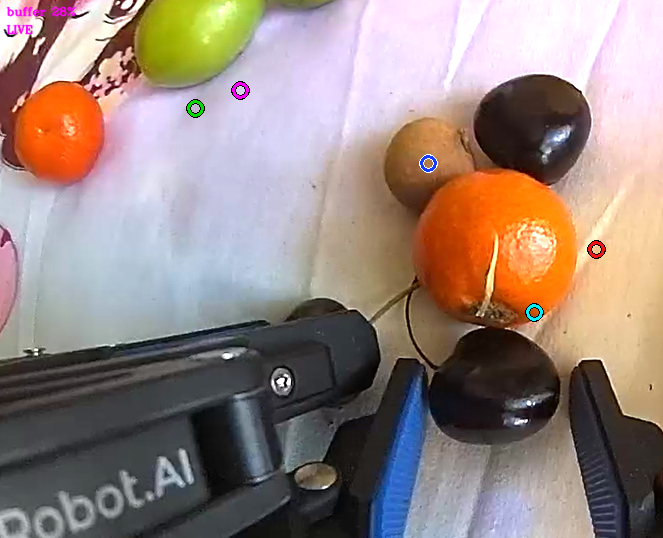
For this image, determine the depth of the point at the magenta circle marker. roughly 192mm
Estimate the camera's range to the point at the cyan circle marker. roughly 115mm
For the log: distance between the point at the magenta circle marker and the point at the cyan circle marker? roughly 134mm
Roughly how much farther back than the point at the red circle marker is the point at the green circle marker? roughly 74mm
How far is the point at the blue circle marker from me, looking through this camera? roughly 133mm
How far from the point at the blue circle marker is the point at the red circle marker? roughly 48mm
